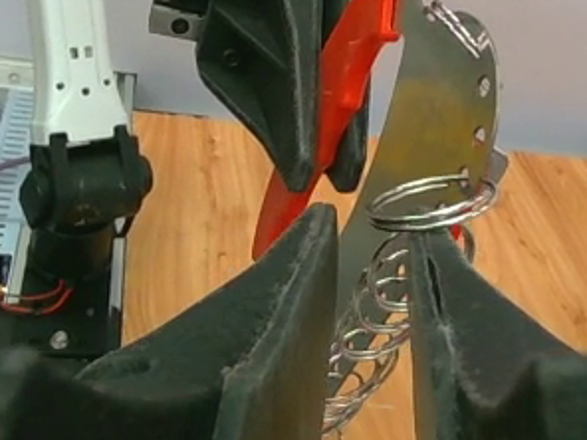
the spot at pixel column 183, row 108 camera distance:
96.7 cm
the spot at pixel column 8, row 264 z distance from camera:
70.4 cm
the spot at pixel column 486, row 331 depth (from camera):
8.5 cm
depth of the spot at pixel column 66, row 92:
58.9 cm
